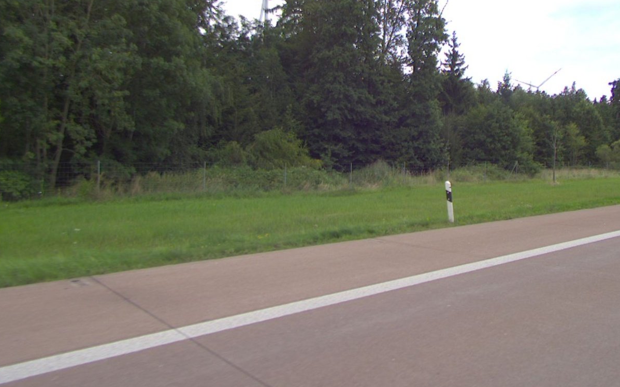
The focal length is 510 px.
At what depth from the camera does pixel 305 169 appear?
37380mm

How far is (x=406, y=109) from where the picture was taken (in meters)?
51.1

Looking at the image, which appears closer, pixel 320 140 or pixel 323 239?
pixel 323 239

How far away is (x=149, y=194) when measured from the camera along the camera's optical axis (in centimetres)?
2508

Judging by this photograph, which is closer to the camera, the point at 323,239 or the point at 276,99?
the point at 323,239

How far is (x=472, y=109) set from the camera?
203 ft

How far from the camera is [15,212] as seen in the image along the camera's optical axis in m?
19.7

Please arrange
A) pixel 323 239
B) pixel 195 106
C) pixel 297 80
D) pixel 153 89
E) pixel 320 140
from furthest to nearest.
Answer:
pixel 297 80, pixel 320 140, pixel 195 106, pixel 153 89, pixel 323 239

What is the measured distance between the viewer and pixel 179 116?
33399 mm

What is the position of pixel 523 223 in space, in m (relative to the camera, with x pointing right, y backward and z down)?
(4.99, -11.70, 0.68)

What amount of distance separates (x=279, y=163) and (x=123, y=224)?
2435cm

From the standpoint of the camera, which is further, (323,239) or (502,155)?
(502,155)

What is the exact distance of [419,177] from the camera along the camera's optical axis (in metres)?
44.7

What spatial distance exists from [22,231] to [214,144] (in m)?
29.3

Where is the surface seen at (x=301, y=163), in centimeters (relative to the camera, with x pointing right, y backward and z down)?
(-58, -4024, -225)

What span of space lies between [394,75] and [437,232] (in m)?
45.8

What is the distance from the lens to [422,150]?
5035 cm

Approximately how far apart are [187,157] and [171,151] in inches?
212

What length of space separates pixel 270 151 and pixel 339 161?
1133 centimetres

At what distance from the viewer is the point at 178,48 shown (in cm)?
2804

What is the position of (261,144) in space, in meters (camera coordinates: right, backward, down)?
(-3.72, -40.19, -3.73)

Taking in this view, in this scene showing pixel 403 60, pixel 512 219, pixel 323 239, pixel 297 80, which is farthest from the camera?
pixel 297 80

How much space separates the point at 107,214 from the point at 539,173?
157ft
